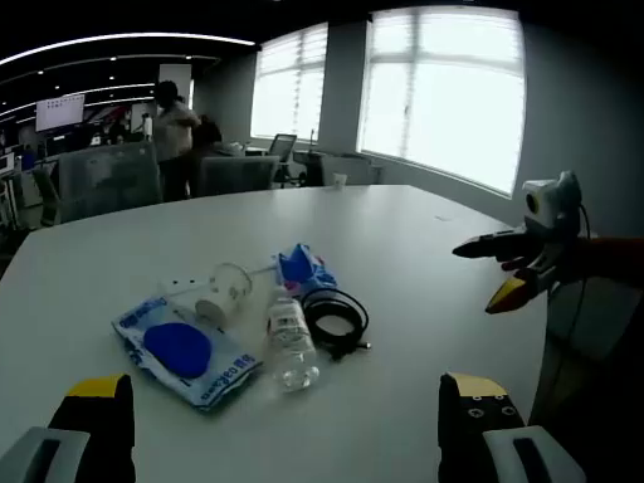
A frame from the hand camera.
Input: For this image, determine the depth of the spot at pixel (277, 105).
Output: The distance from the camera to the spot at pixel (277, 105) is 14.2 feet.
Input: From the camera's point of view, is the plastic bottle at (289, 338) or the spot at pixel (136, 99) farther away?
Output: Between the spot at pixel (136, 99) and the plastic bottle at (289, 338), the more distant from the lens is the spot at pixel (136, 99).
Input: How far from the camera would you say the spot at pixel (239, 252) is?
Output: In camera coordinates, the spot at pixel (239, 252) has a depth of 2.0 feet.
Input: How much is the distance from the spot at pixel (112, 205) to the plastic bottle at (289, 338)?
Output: The straight-line distance between the spot at pixel (112, 205) and the plastic bottle at (289, 338) is 3.3 feet.
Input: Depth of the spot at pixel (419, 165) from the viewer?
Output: From the lens, the spot at pixel (419, 165) is about 8.4 feet away.
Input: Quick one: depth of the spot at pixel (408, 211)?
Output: The distance from the camera to the spot at pixel (408, 211) is 3.8 feet.
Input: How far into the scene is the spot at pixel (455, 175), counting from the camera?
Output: Looking through the camera, the spot at pixel (455, 175) is about 7.5 feet away.
